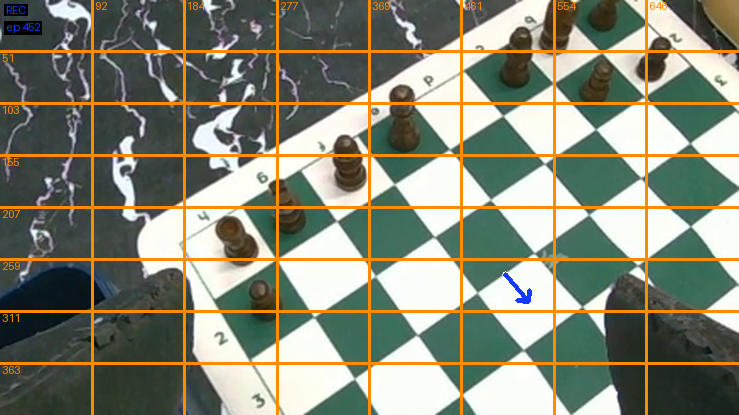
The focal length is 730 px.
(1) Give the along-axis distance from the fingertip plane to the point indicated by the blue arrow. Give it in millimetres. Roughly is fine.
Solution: Around 113 millimetres forward.
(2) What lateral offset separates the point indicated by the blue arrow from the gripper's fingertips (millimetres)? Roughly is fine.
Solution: Estimate: 62 millimetres to the right.
